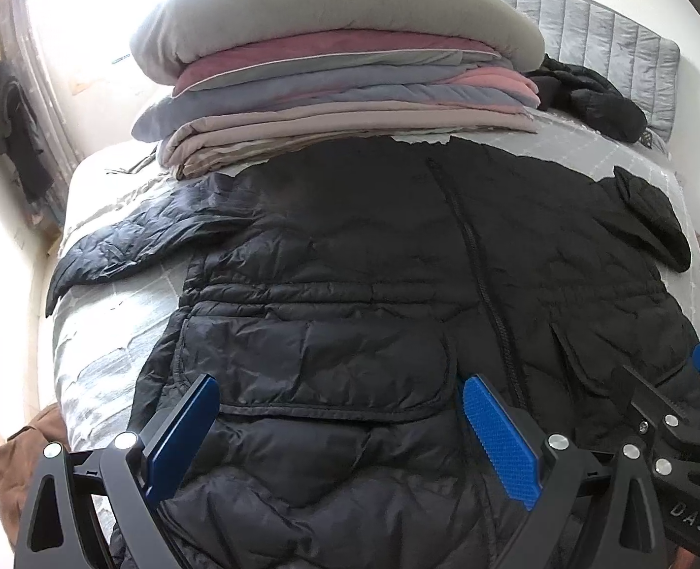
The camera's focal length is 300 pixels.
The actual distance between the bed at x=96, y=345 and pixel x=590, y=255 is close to 58 cm.
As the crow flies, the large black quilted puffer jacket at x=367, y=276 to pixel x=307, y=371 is 11 cm.
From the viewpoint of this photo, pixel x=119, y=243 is 35 cm away.
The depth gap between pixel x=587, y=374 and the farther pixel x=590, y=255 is 10 cm.
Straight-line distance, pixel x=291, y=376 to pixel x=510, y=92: 76 cm.
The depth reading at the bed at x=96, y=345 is 24 cm.
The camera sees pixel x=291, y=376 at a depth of 19 cm.
